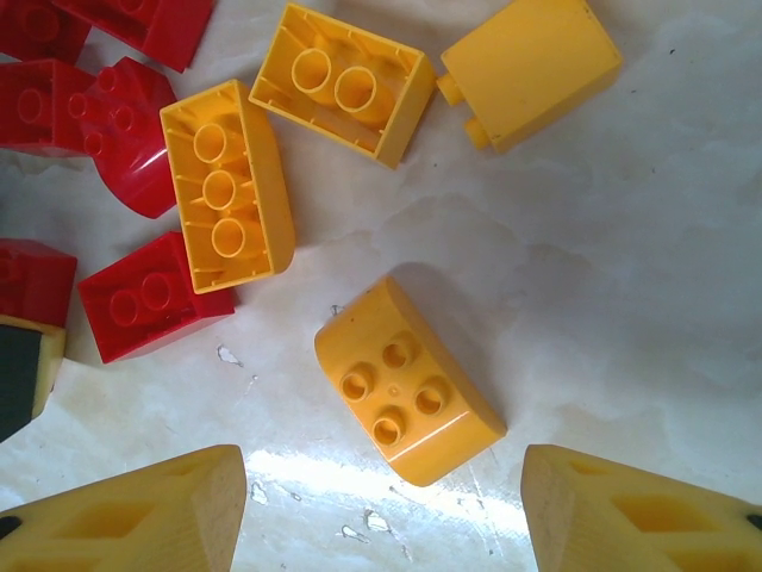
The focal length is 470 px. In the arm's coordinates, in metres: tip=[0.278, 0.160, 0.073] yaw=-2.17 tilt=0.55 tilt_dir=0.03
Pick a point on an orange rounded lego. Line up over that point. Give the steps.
Orange rounded lego: at (405, 381)
Spot straight below the gripper: (433, 412)
Error right in the picture ≈ -0.008 m
Error up in the picture ≈ 0.009 m
Picture right, in the arm's axes = (cos(yaw), sin(yaw)) = (cos(-2.17), sin(-2.17)) = (-0.564, -0.826)
Picture up, in the arm's axes = (-sin(yaw), cos(yaw)) = (0.826, -0.564)
Move = error right × picture right + error up × picture up = -0.008 × (-0.564, -0.826) + 0.009 × (0.826, -0.564) = (0.012, 0.002) m
Target = tip + move = (0.278, 0.160) + (0.012, 0.002) = (0.290, 0.162) m
Distance to move = √(0.012² + 0.002²) = 0.012 m
Lined up already (within 0.02 m)? 0.012 < 0.02, so yes
